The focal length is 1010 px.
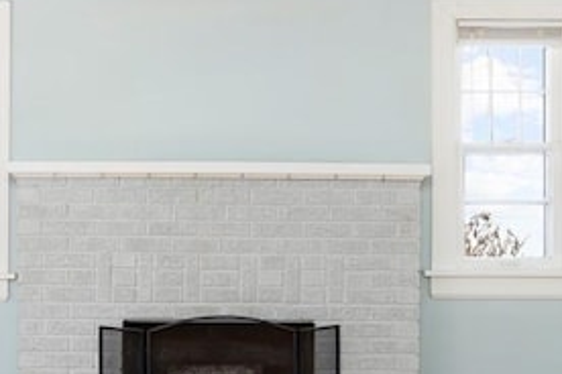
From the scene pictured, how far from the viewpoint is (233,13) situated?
192 inches

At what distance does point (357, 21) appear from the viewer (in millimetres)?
4922

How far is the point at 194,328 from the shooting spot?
175 inches

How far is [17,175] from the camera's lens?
4516mm

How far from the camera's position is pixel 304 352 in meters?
4.48

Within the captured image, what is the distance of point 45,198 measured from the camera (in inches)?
179

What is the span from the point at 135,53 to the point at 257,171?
849mm

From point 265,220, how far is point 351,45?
965 millimetres

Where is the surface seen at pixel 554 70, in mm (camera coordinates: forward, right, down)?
(5060, 1323, -567)

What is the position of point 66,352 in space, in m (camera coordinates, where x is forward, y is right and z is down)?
(4.55, -0.98, 0.76)

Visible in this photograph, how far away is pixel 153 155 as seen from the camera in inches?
190

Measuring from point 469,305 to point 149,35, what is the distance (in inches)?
79.4

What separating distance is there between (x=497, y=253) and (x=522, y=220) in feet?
0.65

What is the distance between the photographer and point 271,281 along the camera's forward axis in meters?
4.64

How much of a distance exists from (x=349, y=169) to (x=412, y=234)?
16.6 inches

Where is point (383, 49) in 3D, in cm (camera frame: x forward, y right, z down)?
(492, 49, -66)

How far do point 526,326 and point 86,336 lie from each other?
2.10 meters

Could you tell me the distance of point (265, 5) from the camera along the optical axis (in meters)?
4.89
